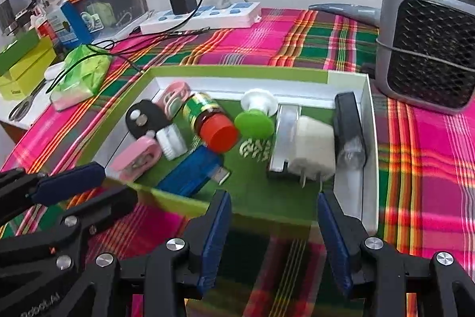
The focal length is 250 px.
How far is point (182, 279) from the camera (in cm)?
6.3
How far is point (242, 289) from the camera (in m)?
0.131
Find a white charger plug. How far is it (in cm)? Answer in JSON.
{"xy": [311, 146], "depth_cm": 17.1}
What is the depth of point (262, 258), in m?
0.145
